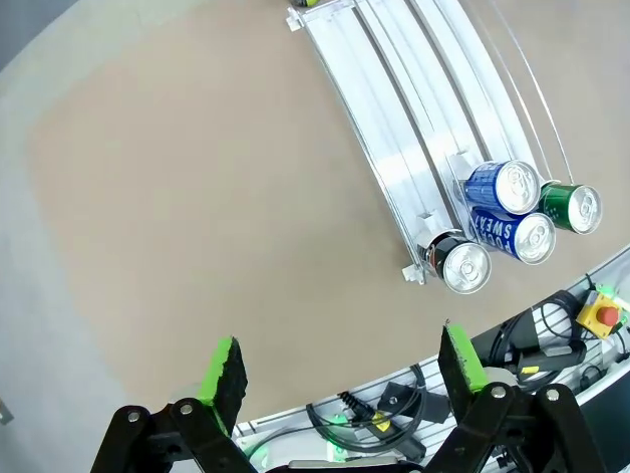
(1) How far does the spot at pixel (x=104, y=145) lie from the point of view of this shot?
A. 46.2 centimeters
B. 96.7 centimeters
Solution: A
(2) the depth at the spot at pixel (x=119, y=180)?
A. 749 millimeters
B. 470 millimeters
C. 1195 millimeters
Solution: B
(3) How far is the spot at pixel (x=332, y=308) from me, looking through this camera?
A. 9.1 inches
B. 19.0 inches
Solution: B
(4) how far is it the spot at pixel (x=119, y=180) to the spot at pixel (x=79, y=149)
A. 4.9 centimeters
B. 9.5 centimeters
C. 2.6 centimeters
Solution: B
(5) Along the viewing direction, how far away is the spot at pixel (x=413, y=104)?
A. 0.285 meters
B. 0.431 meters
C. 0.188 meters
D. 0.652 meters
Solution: B
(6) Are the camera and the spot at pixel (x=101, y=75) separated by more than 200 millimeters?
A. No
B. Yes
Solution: B
